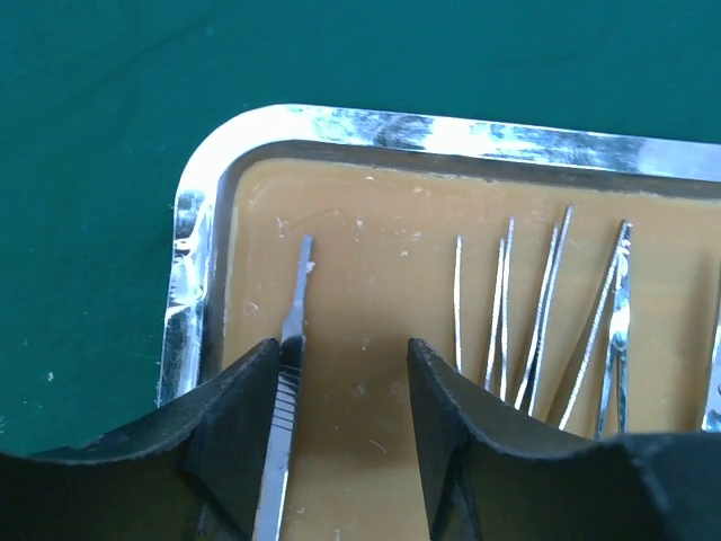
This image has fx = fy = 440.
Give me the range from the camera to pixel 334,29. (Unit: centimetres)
15.3
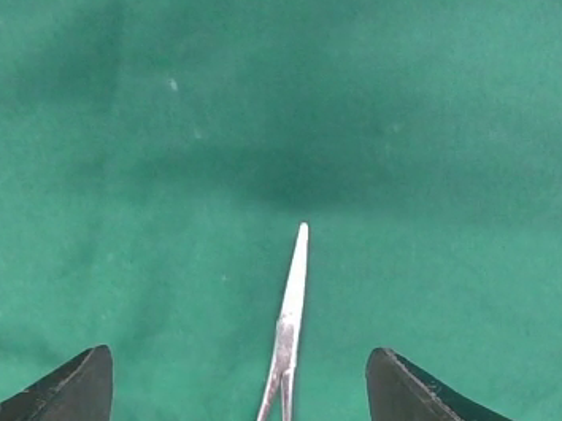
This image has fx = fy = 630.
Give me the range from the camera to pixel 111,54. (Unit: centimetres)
17.1
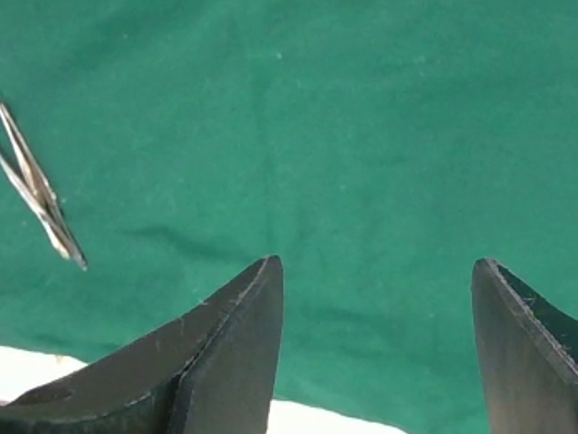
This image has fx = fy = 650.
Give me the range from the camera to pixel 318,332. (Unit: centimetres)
34.6
